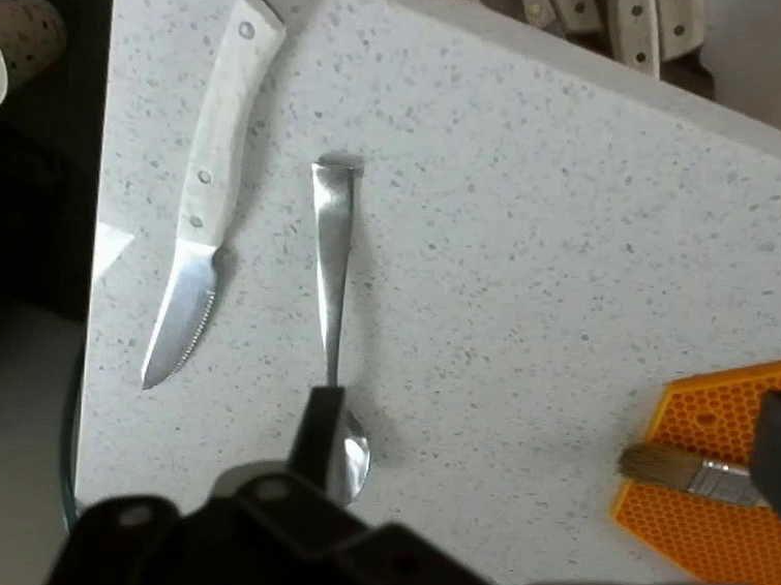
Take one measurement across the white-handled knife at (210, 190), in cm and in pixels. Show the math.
Physical span ≈ 2.3 cm
Edge pixels: (183, 183), (236, 197)
Apparent span = √((236 − 183)² + (197 − 183)²) = 55 px
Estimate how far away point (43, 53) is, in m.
0.678
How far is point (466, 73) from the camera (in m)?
0.287
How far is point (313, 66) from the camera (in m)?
0.295
